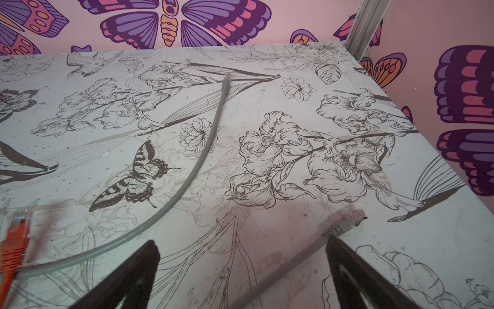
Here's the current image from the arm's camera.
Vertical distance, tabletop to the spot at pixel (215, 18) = 1.7 inches
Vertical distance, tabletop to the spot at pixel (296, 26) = 1.1 inches
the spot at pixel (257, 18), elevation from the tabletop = 1.6 inches
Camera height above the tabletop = 6.8 inches
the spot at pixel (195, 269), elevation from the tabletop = 0.0 inches
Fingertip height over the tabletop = 2.6 inches
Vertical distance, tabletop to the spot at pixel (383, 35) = 1.0 inches
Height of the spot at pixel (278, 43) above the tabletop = 0.0 inches
